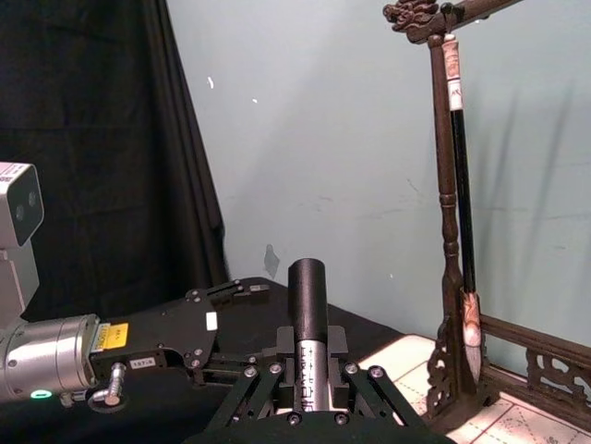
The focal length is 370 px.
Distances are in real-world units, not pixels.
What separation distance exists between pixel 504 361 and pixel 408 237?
0.567 feet

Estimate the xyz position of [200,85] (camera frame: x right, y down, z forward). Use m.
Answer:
(-0.231, -0.341, 0.905)

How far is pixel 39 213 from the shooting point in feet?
0.813

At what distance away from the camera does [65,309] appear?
2.561ft

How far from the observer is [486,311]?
395mm

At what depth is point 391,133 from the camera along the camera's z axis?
0.461 m

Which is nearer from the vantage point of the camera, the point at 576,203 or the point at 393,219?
the point at 576,203

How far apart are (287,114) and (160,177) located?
0.430 meters

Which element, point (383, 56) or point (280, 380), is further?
point (383, 56)

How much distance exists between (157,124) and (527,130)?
80.2 cm

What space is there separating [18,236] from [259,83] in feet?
1.771

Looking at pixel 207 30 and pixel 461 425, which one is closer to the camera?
pixel 461 425

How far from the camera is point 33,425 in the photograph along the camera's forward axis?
438 mm

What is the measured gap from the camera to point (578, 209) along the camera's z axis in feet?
1.004

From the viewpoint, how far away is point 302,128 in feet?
1.979

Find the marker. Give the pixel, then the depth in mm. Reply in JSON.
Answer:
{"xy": [307, 306], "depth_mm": 166}

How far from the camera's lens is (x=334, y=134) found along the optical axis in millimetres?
545

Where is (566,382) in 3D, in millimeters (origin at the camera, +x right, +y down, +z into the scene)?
(187, 110, 246)
